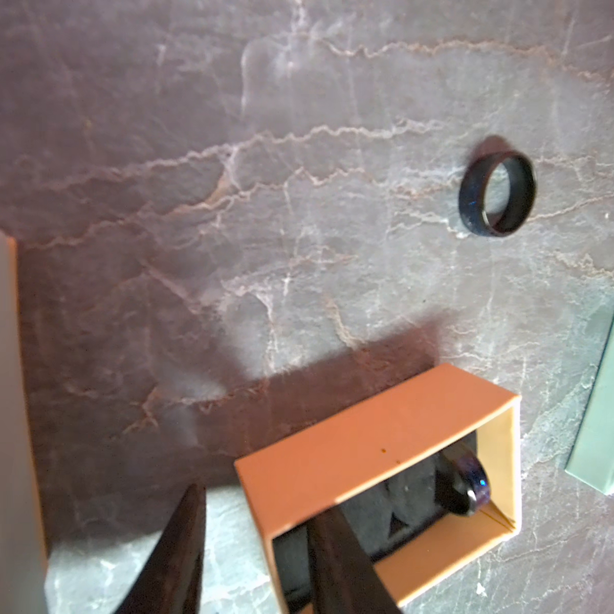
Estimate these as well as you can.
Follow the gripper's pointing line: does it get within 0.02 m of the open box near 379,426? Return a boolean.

false

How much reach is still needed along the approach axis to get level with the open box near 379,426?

0.9 cm

